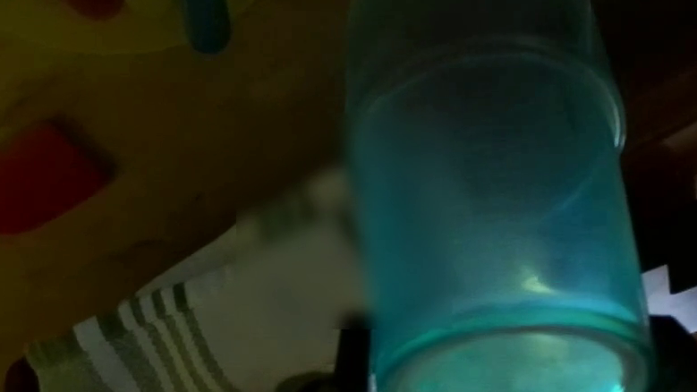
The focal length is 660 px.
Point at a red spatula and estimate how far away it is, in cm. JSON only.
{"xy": [25, 184], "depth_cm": 38.7}
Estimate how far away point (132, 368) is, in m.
0.324
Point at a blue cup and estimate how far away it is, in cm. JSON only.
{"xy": [487, 113], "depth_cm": 15.3}
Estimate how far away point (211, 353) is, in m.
0.315
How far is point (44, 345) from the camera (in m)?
0.321
